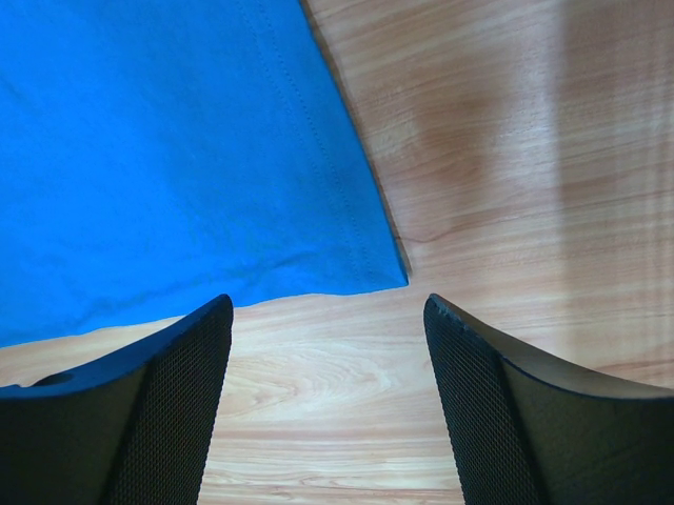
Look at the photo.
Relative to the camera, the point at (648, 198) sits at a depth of 14.6 centimeters.
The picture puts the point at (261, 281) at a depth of 20.2 centimeters.
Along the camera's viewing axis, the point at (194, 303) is 22.1 centimeters out.
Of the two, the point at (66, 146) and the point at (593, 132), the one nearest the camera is the point at (593, 132).
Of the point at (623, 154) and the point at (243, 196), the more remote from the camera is the point at (243, 196).
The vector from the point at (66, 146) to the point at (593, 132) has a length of 22.1 centimeters.
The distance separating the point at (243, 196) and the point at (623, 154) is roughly 14.8 centimeters.
